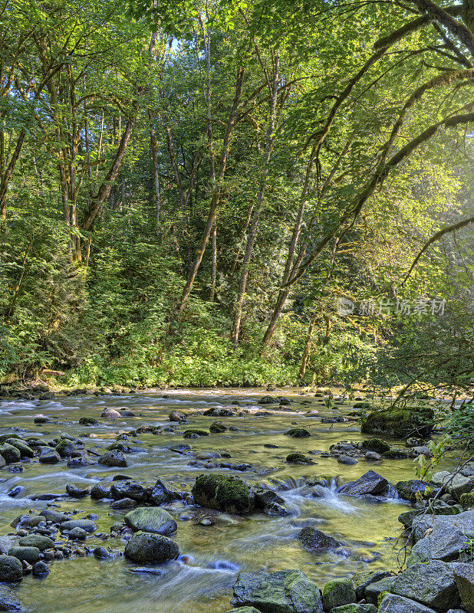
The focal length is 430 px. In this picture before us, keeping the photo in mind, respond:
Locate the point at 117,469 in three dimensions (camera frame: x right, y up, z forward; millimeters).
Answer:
(-1677, -2292, 6113)

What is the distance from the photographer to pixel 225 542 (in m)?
4.12

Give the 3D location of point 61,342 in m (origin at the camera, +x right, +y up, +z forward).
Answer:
(-5.75, -1.17, 14.27)

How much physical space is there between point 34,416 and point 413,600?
9179 millimetres

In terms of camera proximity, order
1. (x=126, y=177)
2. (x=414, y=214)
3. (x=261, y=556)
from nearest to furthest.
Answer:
(x=261, y=556) → (x=414, y=214) → (x=126, y=177)

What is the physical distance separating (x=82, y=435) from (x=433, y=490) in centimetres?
603

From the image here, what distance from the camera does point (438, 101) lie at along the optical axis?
7152 millimetres

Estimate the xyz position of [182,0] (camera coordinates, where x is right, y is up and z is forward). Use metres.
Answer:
(-0.65, 3.70, 5.25)

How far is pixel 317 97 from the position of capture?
5832mm

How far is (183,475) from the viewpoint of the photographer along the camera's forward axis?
591 cm

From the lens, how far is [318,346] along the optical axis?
2020 centimetres

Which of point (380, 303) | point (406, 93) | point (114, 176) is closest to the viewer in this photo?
point (380, 303)

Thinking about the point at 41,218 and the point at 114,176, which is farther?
the point at 114,176

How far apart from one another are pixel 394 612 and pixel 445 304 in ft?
15.6

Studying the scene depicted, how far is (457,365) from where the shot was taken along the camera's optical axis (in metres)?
5.48

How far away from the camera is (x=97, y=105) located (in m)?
17.5

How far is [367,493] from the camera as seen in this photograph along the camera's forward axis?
5477 millimetres

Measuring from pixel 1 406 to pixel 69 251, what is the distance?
6.53m

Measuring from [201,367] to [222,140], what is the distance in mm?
10453

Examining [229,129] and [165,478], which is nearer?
[165,478]

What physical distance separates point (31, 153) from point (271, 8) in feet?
51.6

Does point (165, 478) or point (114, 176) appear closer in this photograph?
point (165, 478)

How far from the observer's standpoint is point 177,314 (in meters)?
18.5
